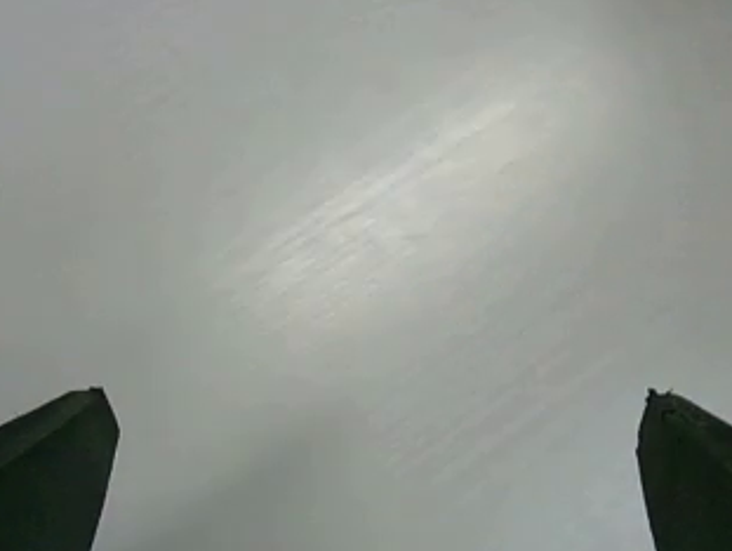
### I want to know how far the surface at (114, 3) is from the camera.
32.4 centimetres

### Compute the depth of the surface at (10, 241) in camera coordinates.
31.3 centimetres

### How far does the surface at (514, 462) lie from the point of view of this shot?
34.0 centimetres

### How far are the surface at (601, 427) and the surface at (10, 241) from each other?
22.2 centimetres

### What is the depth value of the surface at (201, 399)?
32.1 centimetres

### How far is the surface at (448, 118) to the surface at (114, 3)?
12.4 centimetres

